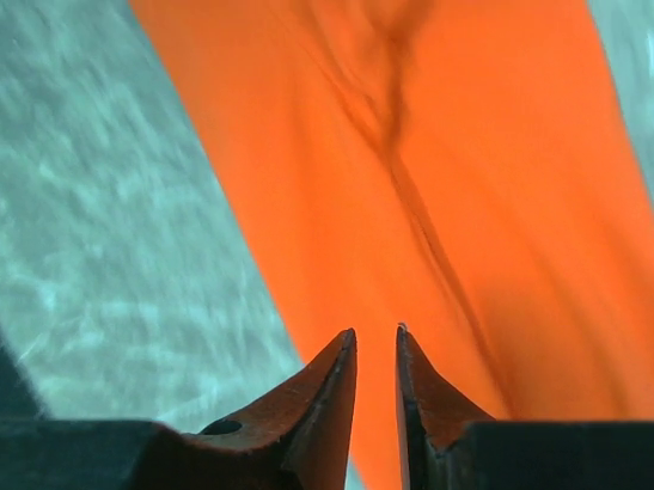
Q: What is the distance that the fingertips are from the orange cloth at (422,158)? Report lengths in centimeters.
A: 11.4 centimeters
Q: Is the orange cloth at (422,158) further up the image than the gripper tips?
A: yes
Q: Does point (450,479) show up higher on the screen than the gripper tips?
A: no
